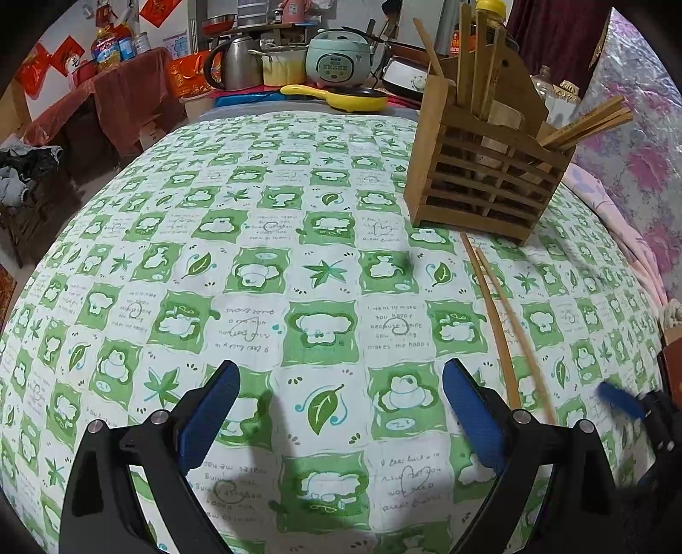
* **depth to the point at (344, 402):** 131mm
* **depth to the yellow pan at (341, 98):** 478mm
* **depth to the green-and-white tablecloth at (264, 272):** 179mm
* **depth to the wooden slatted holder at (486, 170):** 181mm
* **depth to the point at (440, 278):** 193mm
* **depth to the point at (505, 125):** 147mm
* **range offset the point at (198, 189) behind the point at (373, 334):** 85mm
